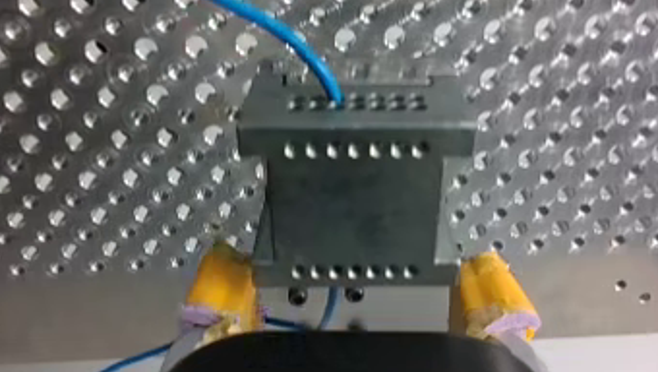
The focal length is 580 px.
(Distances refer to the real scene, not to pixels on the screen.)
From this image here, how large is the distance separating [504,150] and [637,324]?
5.58 inches

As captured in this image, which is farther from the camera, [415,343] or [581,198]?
[581,198]

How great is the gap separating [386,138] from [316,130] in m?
0.012

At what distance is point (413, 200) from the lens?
0.107 metres

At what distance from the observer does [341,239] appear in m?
0.113

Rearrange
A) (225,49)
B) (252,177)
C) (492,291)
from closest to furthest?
1. (492,291)
2. (225,49)
3. (252,177)

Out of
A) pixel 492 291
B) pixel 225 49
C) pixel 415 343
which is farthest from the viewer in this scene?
pixel 225 49

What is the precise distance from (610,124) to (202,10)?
18.0cm

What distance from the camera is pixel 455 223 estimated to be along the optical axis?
282 mm

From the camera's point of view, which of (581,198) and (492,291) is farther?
(581,198)

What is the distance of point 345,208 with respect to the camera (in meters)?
0.109

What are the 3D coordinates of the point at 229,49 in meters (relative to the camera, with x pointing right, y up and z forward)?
(-0.040, 0.055, 0.237)

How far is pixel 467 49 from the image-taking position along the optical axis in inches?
9.30

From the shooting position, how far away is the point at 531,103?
0.249 m

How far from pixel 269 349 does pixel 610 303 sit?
282 millimetres

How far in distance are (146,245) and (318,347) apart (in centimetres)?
22.9

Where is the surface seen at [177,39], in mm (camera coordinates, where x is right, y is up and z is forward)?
(-61, 58, 235)

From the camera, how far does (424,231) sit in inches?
4.36

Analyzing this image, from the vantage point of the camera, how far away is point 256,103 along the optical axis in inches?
4.21

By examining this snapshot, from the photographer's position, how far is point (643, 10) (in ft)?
0.745

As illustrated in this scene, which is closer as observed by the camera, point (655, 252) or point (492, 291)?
point (492, 291)

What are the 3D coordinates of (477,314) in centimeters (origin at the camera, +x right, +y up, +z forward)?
(2.9, -2.5, 11.2)

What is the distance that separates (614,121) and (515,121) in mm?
43
